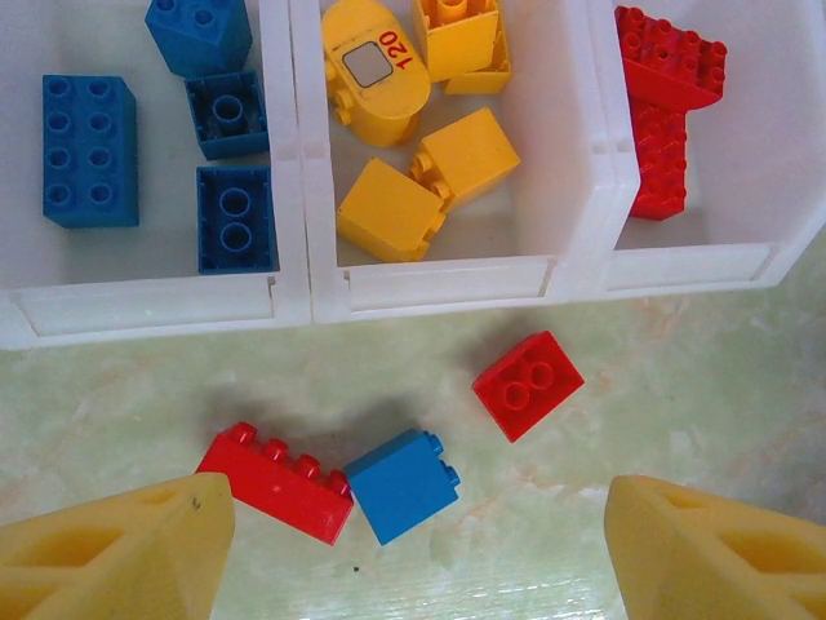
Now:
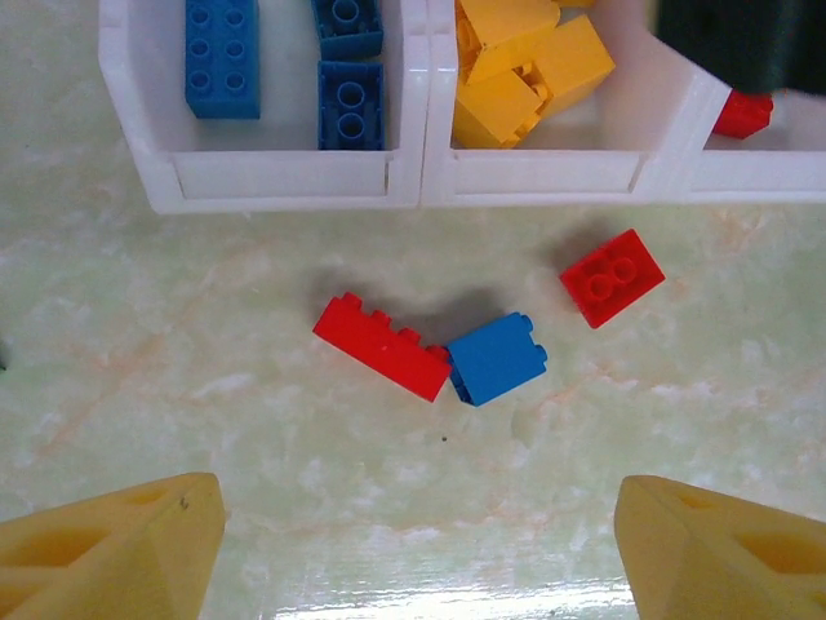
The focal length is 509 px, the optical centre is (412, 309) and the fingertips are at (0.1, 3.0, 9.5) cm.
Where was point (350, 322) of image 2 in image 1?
[238, 461]
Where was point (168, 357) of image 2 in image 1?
[33, 502]
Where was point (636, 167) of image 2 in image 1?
[546, 272]
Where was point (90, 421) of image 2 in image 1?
out of view
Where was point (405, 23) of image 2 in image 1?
[273, 147]
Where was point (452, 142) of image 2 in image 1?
[340, 260]
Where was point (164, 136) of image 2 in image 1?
[6, 270]
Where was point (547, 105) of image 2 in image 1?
[450, 203]
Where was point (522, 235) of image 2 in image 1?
[435, 337]
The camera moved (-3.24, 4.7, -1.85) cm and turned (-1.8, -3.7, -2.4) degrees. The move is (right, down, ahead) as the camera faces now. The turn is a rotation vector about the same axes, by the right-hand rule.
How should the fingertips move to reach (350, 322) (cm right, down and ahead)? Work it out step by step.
Same point in image 1: (238, 461)
Lens distortion: small
Without the rotation = (238, 461) rotated by (1.8, 3.7, 2.4) degrees = (270, 434)
Disparity in y = 434 - 322 = 112 px
Pixels from centre = 434 - 309 = 125 px
Depth = (focal length * move down - pixels from centre * move ahead) / disparity = (509 * 4.7 - 125 * (-1.85)) / 112 = (2392.3 - (-231.25)) / 112 = 2623.55 / 112 = 23.4 cm
Right of the camera = (x - centre x) * depth / focal length = (350 - 412) * 23.4 / 509 = -2.9 cm
Down from the camera = (y - centre y) * depth / focal length = (322 - 309) * 23.4 / 509 = 0.6 cm
Offset = (right, down, depth) - fingertips = (-2.9, 0.6, 23.4) - (0.1, 3.0, 9.5) = (-3.0, -2.4, 13.9) cm
Between the fingers? no
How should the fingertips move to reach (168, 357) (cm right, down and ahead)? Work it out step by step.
Same point in image 1: (33, 502)
Lens distortion: small
Without the rotation = (33, 502) rotated by (1.8, 3.7, 2.4) degrees = (79, 461)
Disparity in y = 461 - 357 = 104 px
Pixels from centre = 461 - 309 = 152 px
Depth = (focal length * move down - pixels from centre * move ahead) / disparity = (509 * 4.7 - 152 * (-1.85)) / 104 = (2392.3 - (-281.2)) / 104 = 2673.5 / 104 = 25.7 cm
Right of the camera ≈ -12.5 cm
Down from the camera ≈ 2.4 cm
Offset = (right, down, depth) - fingertips = (-12.5, 2.4, 25.7) - (0.1, 3.0, 9.5) = (-12.6, -0.6, 16.2) cm
Between the fingers? no
